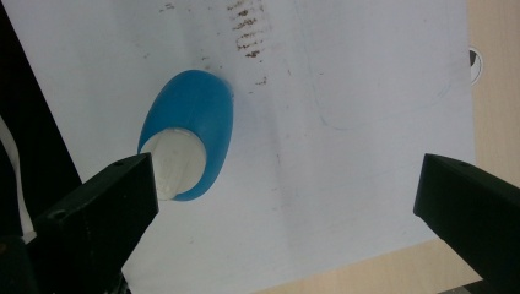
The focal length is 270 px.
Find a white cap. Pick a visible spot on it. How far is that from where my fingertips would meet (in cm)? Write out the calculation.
Where the fingertips would meet: pixel (280, 162), depth ≈ 11.2 cm
White cap: pixel (185, 137), depth ≈ 13.4 cm
Ahead = object depth - fingertip depth = 13.4 - 11.2 = 2.2 cm
Right of the fingertips ≈ -4.6 cm
Down from the fingertips ≈ -1.1 cm
Straight-line distance = sqrt(ahead^2 + right^2 + down^2) = sqrt(2.2^2 + (-4.6)^2 + (-1.1)^2) = 5.2 cm
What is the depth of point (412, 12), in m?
0.314
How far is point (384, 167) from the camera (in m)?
0.352
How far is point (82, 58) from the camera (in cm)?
29.1
